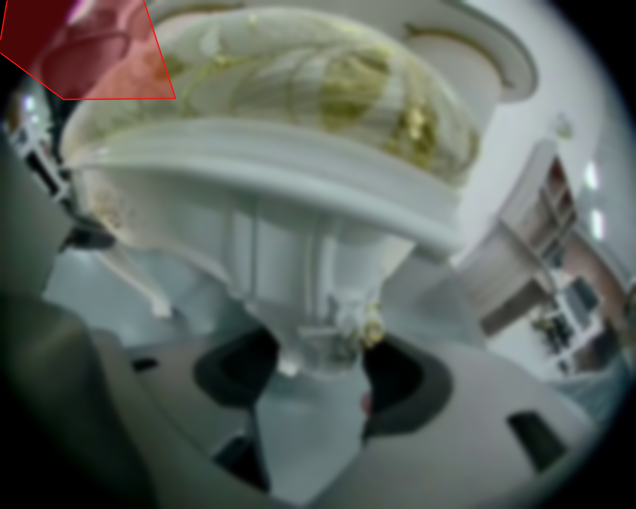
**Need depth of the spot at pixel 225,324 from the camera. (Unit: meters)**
0.322 meters.

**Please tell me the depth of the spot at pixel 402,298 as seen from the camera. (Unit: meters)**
0.483 meters.

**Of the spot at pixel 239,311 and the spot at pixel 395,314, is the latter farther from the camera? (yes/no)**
Yes.

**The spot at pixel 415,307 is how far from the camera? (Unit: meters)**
0.476 meters.

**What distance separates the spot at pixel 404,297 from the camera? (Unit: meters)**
0.488 meters.

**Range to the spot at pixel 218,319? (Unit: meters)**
0.324 meters.

